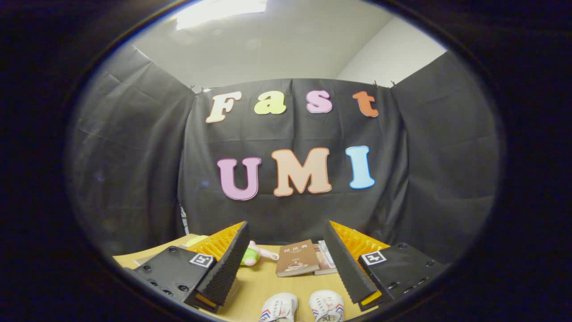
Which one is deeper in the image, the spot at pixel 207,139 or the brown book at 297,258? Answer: the spot at pixel 207,139
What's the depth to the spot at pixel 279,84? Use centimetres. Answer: approx. 106.0 centimetres
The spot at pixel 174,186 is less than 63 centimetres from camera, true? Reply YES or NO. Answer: NO
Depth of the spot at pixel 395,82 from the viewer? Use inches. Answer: approx. 30.8 inches
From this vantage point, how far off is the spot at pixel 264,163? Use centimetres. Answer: approx. 94.5 centimetres
